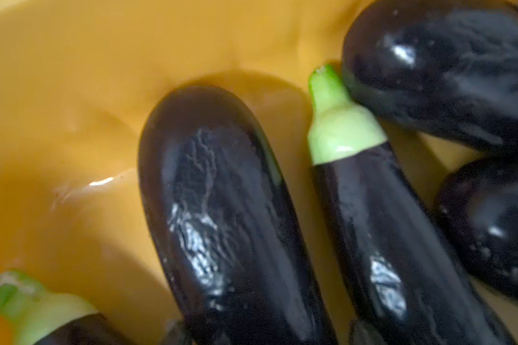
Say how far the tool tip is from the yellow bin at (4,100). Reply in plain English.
The Euclidean distance from the gripper fingertips to the yellow bin at (4,100) is 9.3 centimeters.
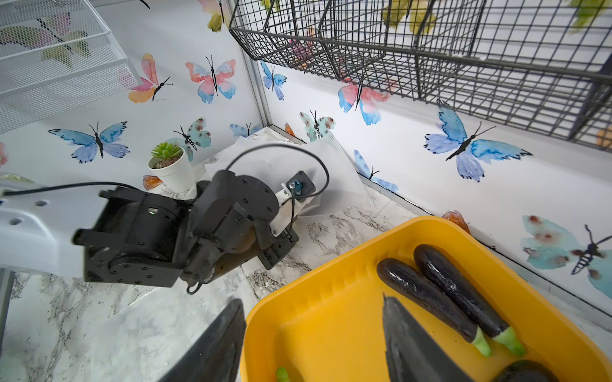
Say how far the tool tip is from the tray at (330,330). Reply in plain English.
The Euclidean distance from the gripper fingertips to the tray at (330,330) is 27.0 centimeters.
